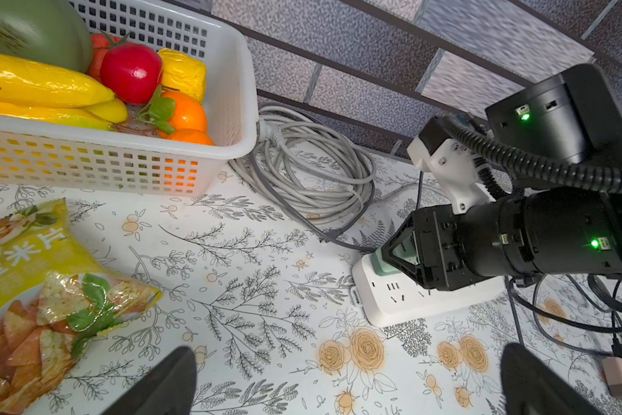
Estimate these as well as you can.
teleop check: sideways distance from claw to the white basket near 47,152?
24.2 cm to the left, more or less.

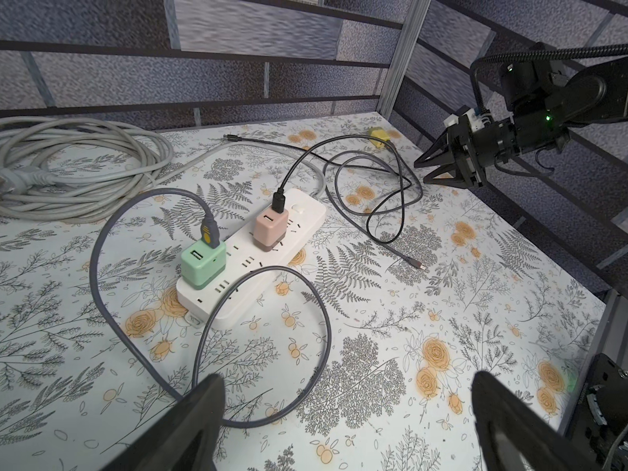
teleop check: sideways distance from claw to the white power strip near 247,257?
12.1 cm to the left, more or less.

